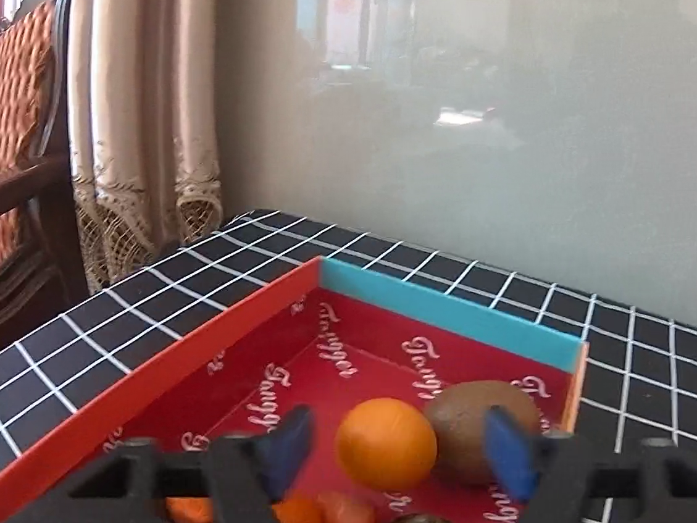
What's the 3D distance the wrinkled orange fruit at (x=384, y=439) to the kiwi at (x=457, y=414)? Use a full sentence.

The 3D distance between the wrinkled orange fruit at (x=384, y=439) and the kiwi at (x=457, y=414) comes to 5.4 centimeters.

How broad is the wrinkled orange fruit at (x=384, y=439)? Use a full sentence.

The physical width of the wrinkled orange fruit at (x=384, y=439) comes out to 3.5 centimeters.

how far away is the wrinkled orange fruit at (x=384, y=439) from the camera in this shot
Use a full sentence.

The range from the camera to the wrinkled orange fruit at (x=384, y=439) is 14.8 centimeters.

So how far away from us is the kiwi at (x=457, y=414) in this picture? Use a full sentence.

The camera is separated from the kiwi at (x=457, y=414) by 19.3 centimeters.

